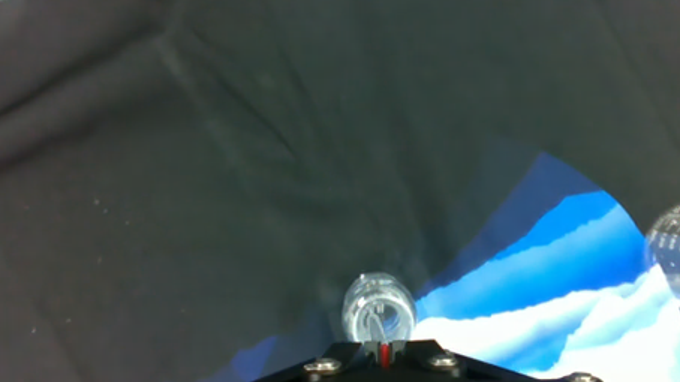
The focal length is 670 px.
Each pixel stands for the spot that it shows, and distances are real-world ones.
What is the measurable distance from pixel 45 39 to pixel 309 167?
195 millimetres

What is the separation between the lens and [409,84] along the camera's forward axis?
0.467 metres

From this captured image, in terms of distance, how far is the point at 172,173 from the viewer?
1.542 ft

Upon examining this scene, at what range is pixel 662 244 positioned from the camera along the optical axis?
437mm

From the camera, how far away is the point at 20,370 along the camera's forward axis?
1.547 ft

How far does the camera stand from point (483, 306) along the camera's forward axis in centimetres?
46.7

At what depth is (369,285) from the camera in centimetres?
43.9

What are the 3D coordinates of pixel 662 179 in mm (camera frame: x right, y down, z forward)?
(228, -8, 465)

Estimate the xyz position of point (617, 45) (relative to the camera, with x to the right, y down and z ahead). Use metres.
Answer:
(0.196, -0.103, 0.465)

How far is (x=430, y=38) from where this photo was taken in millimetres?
467

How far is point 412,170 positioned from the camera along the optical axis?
18.40 inches

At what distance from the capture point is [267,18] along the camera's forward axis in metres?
0.468

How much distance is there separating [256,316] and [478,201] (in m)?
0.172

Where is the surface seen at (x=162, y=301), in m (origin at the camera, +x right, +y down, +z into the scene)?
(-0.120, 0.075, 0.471)

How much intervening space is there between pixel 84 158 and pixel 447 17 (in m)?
0.265

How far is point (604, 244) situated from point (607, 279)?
2.4cm

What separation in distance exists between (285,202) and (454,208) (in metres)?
0.117

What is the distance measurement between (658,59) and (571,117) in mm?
75
